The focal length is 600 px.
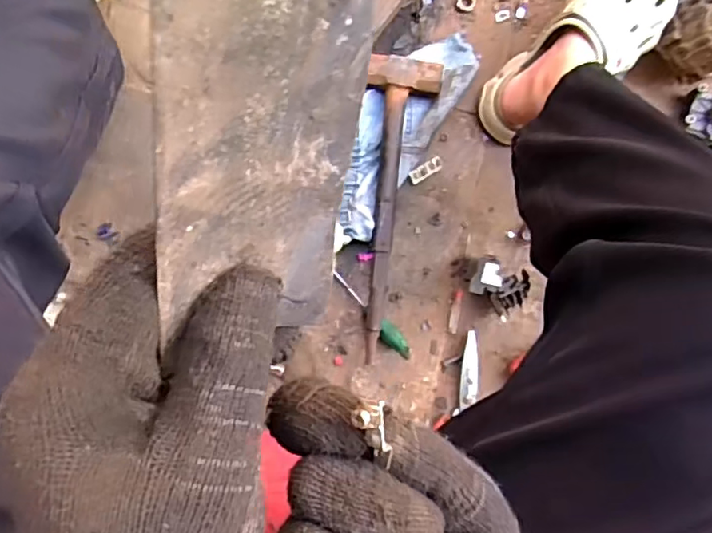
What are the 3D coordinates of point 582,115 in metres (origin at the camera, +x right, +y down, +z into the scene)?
(0.209, -0.140, 0.555)

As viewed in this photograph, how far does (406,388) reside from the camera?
0.739 meters

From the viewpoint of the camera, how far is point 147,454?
0.506ft

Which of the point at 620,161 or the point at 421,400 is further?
the point at 421,400

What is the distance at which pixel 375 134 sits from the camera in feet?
2.324

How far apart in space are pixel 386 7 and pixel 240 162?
0.584 metres

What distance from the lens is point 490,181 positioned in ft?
2.437

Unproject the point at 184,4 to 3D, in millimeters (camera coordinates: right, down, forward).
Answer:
(-31, -48, 109)

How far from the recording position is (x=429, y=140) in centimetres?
70.4

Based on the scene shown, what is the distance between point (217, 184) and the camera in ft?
0.491

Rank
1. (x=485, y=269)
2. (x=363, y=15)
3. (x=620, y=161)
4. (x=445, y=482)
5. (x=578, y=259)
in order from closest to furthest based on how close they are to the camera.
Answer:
(x=363, y=15)
(x=445, y=482)
(x=578, y=259)
(x=620, y=161)
(x=485, y=269)

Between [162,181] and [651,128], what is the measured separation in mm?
448

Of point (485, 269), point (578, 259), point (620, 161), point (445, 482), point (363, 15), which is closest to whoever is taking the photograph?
point (363, 15)

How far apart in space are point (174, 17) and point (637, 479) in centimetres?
33.8

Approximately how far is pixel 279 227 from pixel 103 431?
7.2 centimetres

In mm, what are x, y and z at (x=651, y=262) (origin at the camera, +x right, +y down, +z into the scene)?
(171, -3, 347)

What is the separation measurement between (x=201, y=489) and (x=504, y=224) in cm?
64.5

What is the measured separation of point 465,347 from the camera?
744 millimetres

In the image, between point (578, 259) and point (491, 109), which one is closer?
point (578, 259)

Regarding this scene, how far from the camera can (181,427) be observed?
158 mm

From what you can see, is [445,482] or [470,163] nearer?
[445,482]

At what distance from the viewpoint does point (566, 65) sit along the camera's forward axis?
2.035ft

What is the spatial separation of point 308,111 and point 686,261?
26.9cm
